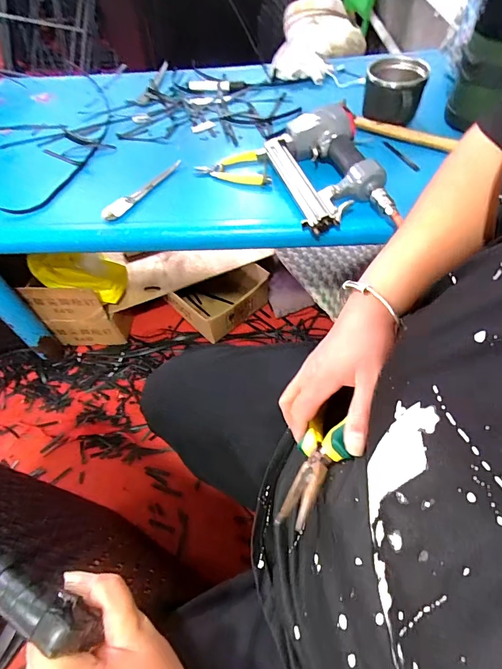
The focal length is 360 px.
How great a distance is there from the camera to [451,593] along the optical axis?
15.2 centimetres

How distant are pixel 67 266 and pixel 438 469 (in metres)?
0.94

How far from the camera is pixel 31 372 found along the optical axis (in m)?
1.01

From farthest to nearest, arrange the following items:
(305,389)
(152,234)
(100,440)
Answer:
(100,440)
(152,234)
(305,389)

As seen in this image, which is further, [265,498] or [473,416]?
[265,498]

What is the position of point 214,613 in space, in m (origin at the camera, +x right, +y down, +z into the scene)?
(-0.035, 0.270, 0.346)

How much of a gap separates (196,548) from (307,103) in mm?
979

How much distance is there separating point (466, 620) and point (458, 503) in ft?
0.15

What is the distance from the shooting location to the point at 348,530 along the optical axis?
0.25 metres

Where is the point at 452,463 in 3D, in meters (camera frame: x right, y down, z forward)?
(0.098, 0.063, 0.172)

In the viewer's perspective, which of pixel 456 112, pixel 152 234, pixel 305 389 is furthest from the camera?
pixel 456 112

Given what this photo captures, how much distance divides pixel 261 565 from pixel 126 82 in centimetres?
104.1

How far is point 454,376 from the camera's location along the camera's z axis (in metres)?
0.18

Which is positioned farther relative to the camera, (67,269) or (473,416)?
(67,269)

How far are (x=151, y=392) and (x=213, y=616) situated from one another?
244 mm

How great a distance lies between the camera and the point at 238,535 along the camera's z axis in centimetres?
73.5

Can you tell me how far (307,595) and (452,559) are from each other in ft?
0.54

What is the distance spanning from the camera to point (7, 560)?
0.21 m

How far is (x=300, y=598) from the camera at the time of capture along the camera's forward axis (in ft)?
0.94

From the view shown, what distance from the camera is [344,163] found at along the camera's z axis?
57.1 centimetres

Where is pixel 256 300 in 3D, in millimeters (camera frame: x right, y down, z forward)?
(17, -97, 1017)

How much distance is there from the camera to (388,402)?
8.67 inches

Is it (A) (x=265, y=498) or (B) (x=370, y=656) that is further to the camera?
(A) (x=265, y=498)
